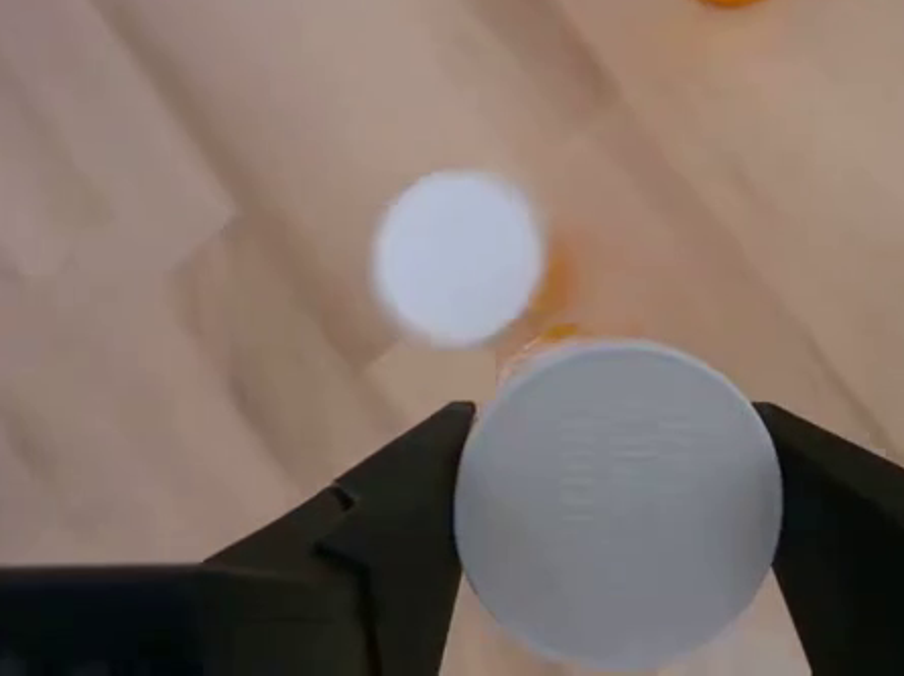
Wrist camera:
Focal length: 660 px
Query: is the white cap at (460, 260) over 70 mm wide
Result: no
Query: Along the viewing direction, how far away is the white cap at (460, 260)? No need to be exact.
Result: approximately 169 mm
